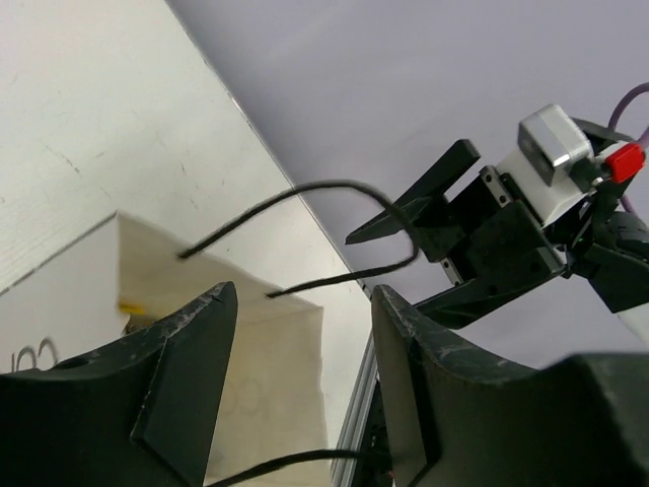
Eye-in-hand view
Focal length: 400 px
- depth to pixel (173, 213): 44 cm
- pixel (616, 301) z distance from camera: 34 cm
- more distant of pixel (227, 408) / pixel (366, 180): pixel (366, 180)
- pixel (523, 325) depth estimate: 73 cm
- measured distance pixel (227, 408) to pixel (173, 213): 25 cm
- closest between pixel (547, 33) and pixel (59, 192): pixel (59, 192)
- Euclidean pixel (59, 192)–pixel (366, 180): 44 cm
